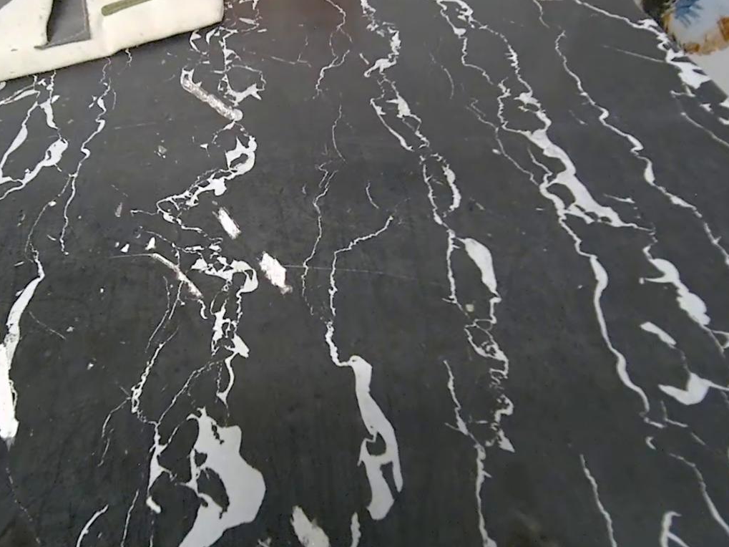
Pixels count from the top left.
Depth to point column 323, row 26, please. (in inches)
12 in
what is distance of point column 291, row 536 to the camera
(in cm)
15 cm
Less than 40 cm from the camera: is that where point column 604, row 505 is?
yes
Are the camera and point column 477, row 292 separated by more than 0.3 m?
no
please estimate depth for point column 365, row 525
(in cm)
15 cm
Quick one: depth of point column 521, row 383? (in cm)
19 cm
